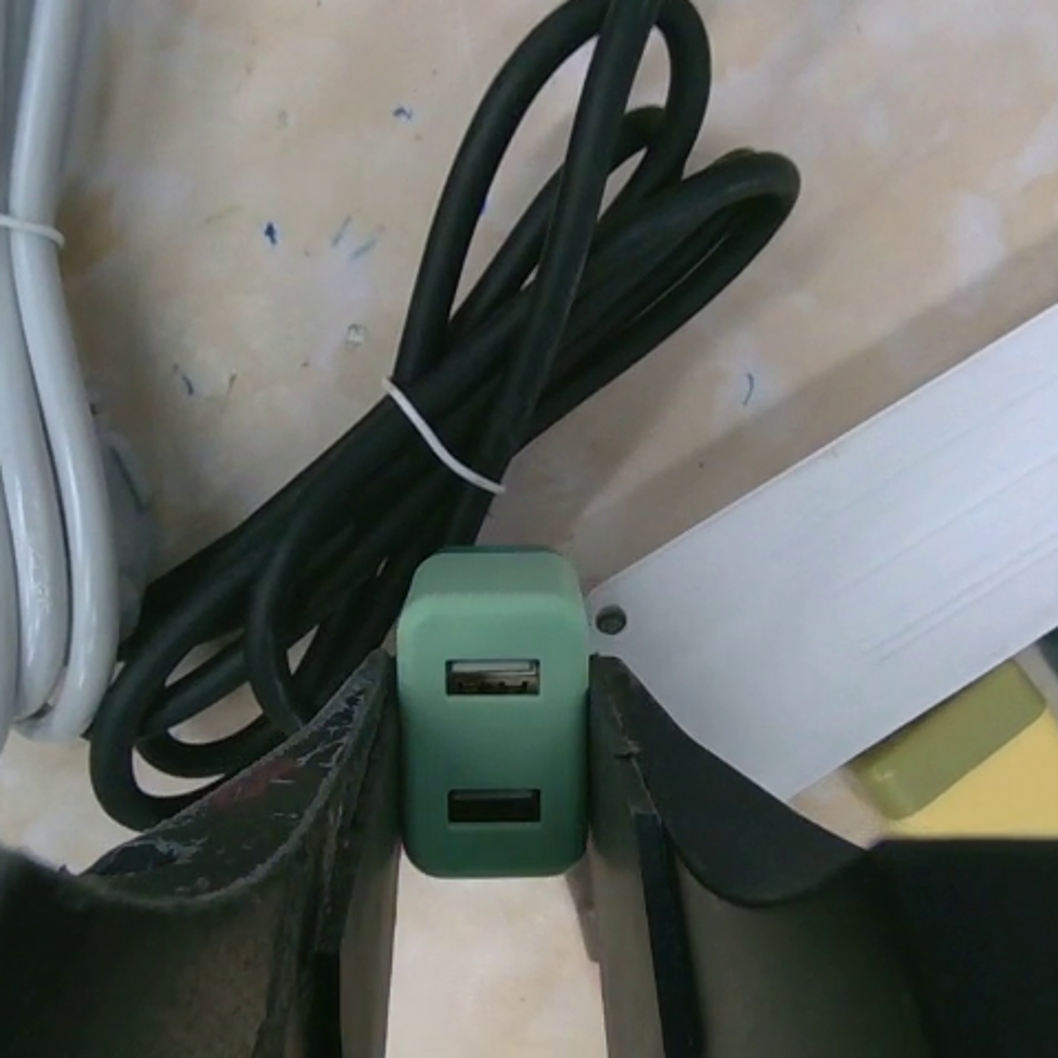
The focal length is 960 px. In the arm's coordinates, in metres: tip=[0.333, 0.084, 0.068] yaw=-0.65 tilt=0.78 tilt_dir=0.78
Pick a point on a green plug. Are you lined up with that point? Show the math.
Green plug: at (488, 660)
Going straight down, the gripper lands at: (506, 666)
Error right in the picture ≈ -0.005 m
Error up in the picture ≈ 0.007 m
Picture right, in the arm's axes = (cos(yaw), sin(yaw)) = (cos(-0.65), sin(-0.65)) = (0.796, -0.605)
Picture up, in the arm's axes = (-sin(yaw), cos(yaw)) = (0.605, 0.796)
Move = error right · picture right + error up · picture up = -0.005 · (0.796, -0.605) + 0.007 · (0.605, 0.796) = (0.000, 0.009) m
Target = tip + move = (0.333, 0.084) + (0.000, 0.009) = (0.333, 0.093) m
Length of the move = √(0.000² + 0.009²) = 0.009 m
Lined up (within 0.02 m)? 0.009 < 0.02, so yes
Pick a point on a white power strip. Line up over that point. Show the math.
White power strip: at (1008, 530)
Going straight down, the gripper lands at: (506, 666)
Error right in the picture ≈ 0.092 m
Error up in the picture ≈ 0.020 m
Picture right, in the arm's axes = (cos(yaw), sin(yaw)) = (cos(-0.65), sin(-0.65)) = (0.796, -0.605)
Picture up, in the arm's axes = (-sin(yaw), cos(yaw)) = (0.605, 0.796)
Move = error right · picture right + error up · picture up = 0.092 · (0.796, -0.605) + 0.020 · (0.605, 0.796) = (0.085, -0.040) m
Target = tip + move = (0.333, 0.084) + (0.085, -0.040) = (0.418, 0.044) m
Length of the move = √(0.085² + (-0.040)²) = 0.094 m
Lined up already (within 0.02 m)? 0.094 ≥ 0.02, so no
